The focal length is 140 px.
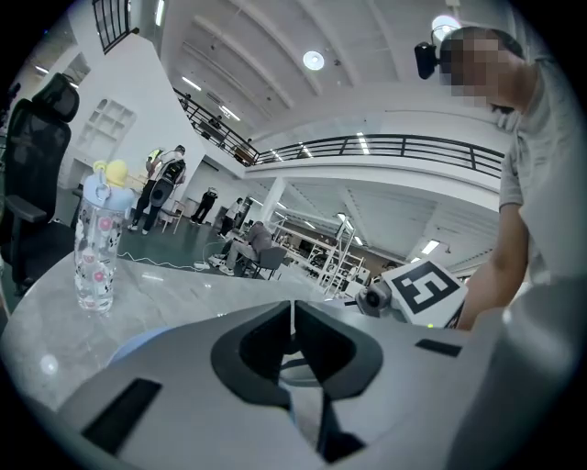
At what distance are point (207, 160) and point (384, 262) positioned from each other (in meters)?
7.975

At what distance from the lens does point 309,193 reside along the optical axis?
4.523 meters

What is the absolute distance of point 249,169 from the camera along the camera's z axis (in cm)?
479.1

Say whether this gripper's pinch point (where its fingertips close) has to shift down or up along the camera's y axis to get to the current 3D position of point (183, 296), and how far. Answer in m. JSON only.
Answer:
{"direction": "down", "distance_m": 0.114}

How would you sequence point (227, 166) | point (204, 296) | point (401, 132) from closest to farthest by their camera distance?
point (204, 296) → point (401, 132) → point (227, 166)

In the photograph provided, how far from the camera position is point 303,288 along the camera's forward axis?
86.2cm

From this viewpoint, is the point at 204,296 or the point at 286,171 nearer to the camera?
the point at 204,296

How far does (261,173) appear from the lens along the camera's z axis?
418.7cm

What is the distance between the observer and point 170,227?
2733 mm

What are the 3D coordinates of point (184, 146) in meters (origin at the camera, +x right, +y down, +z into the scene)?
(-2.519, -2.017, 2.446)

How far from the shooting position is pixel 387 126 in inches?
92.30

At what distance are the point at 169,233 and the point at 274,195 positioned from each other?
2.606m

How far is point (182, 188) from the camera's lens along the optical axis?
2733 mm

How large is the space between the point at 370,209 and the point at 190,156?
4771 mm

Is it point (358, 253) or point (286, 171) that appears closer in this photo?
point (286, 171)

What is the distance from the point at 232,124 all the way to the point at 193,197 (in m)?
4.912

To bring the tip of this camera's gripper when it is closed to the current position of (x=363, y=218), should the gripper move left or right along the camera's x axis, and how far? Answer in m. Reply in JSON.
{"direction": "right", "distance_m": 2.239}

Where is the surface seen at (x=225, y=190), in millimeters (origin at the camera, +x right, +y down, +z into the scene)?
(-2907, -1814, 5525)

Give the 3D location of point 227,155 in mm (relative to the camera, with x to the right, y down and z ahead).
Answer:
(-2362, -2821, 4439)

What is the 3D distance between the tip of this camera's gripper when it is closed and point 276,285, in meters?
0.643

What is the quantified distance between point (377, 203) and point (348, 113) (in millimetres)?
2900

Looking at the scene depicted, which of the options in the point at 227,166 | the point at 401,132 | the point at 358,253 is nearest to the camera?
the point at 401,132

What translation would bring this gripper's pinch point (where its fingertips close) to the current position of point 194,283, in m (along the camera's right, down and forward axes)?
(-0.311, 0.106, 0.255)

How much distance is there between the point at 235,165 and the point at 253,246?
4.059 m

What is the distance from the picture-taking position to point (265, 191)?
19.807 ft

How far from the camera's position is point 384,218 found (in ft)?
11.020

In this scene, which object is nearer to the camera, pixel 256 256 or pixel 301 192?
pixel 256 256
